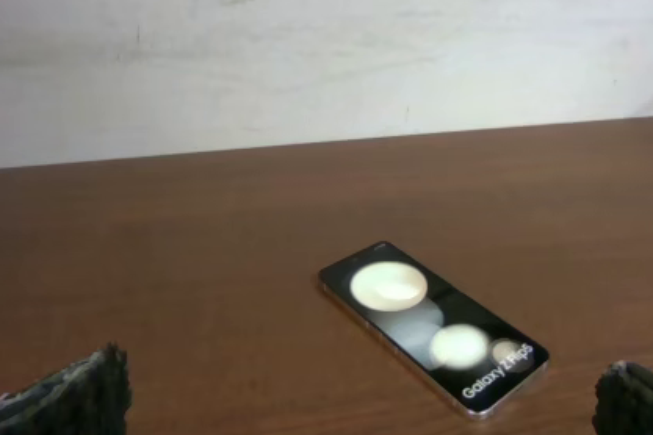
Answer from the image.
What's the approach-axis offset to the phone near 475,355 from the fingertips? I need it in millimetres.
171 millimetres ahead.
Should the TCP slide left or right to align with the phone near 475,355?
That's right.
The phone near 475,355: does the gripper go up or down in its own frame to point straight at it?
Shift down.
